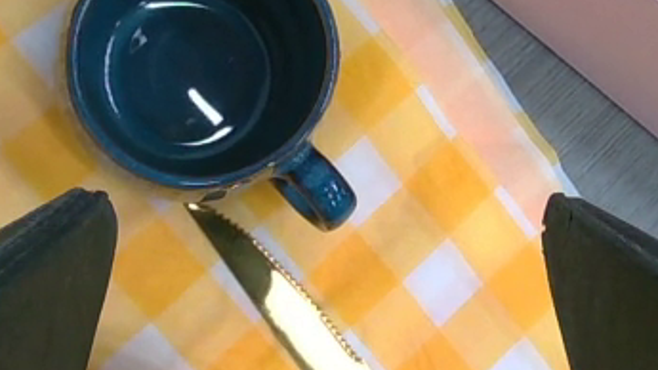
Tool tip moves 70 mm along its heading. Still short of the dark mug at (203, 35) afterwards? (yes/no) Yes.
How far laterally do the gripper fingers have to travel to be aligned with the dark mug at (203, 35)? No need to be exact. About 5 cm to the left.
